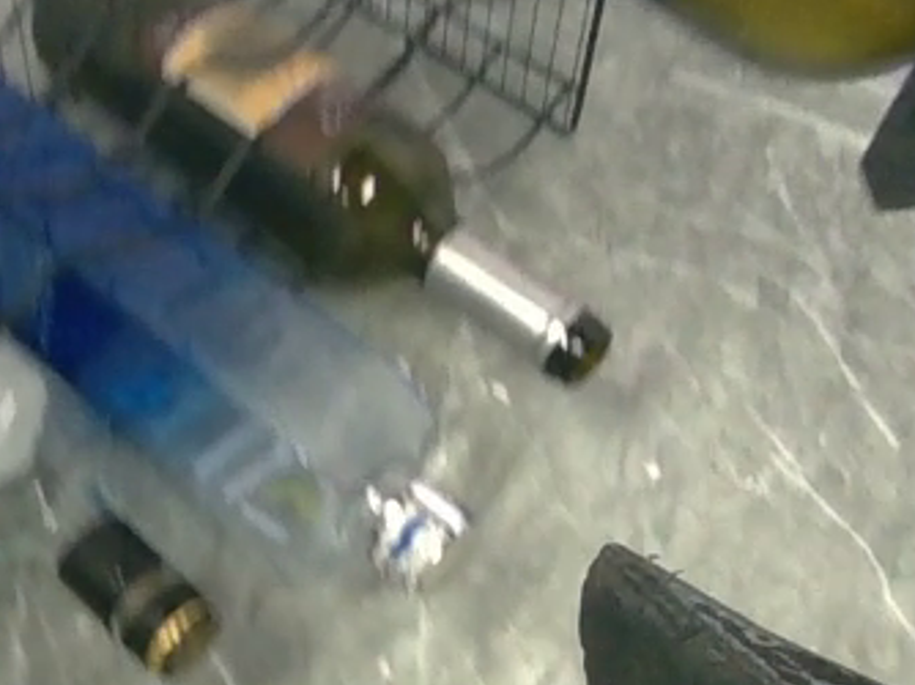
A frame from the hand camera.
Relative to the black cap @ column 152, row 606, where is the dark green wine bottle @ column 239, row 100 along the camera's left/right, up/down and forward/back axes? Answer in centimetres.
right: 2.2 cm; up: 18.1 cm; forward: 10.4 cm
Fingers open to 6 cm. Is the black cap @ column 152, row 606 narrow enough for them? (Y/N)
Y
